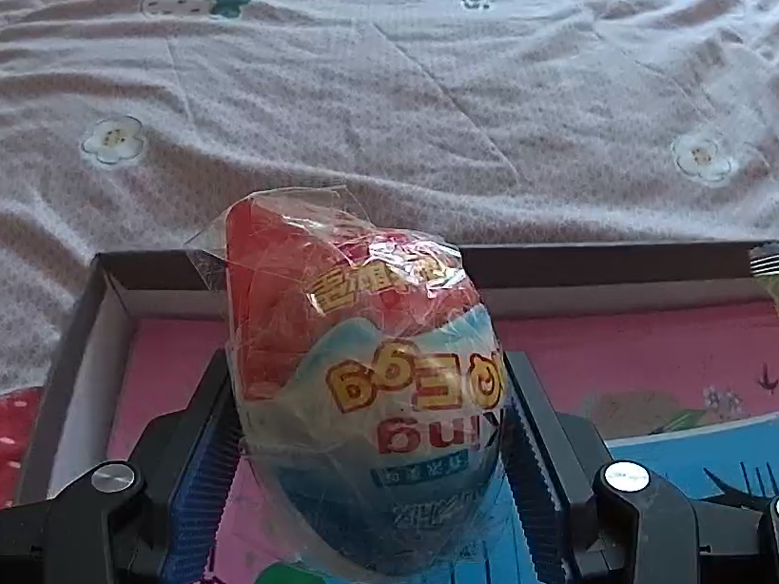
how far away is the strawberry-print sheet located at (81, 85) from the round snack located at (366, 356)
26.6cm.
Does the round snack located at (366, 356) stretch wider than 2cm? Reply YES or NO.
YES.
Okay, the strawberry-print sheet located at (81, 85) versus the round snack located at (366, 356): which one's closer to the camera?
The round snack.
